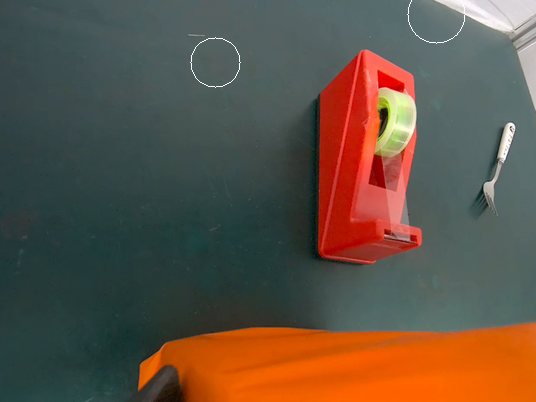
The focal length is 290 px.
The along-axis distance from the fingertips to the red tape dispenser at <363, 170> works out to 14.7 centimetres.
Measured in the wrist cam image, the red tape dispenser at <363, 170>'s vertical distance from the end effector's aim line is 2.1 centimetres up.
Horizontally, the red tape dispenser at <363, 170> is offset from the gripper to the right.
